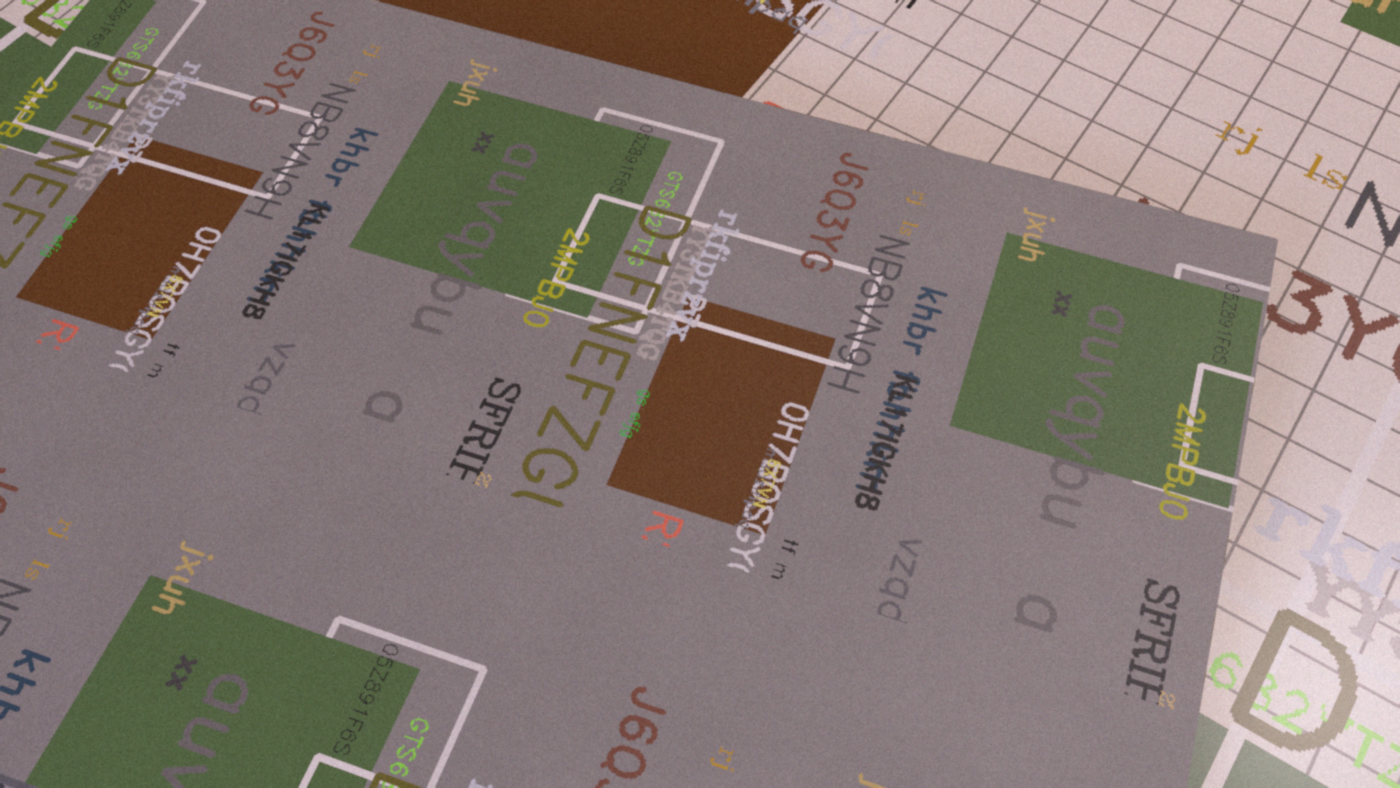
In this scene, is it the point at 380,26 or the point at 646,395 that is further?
the point at 380,26

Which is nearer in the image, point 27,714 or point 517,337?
point 27,714

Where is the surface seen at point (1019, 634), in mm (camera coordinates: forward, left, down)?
(194, -45, 34)

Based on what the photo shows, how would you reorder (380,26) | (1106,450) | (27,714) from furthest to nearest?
(380,26)
(1106,450)
(27,714)

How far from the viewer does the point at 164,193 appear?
23.4 cm

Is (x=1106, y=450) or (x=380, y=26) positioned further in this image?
(x=380, y=26)

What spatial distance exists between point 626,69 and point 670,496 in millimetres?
86

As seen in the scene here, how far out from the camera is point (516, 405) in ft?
0.70

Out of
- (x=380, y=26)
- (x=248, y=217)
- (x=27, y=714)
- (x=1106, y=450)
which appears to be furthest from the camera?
(x=380, y=26)

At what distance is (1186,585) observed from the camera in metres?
0.20

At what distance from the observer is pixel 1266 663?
0.669 feet

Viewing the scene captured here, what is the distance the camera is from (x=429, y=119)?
243 mm

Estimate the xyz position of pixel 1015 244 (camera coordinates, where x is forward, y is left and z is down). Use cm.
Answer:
(23.0, -5.2, -2.5)

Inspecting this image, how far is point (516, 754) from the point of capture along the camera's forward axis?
185mm

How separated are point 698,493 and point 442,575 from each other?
1.53 inches

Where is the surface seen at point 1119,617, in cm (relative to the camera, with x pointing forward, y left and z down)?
(19.6, -5.9, 3.1)

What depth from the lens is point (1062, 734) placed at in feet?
0.61

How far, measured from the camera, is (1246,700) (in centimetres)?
20.1

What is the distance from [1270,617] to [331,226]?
6.30 inches

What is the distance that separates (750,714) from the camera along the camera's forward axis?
7.40 inches

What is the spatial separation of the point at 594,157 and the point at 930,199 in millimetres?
58

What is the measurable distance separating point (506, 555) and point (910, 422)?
6.4cm

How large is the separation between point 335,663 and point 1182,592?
0.391 feet
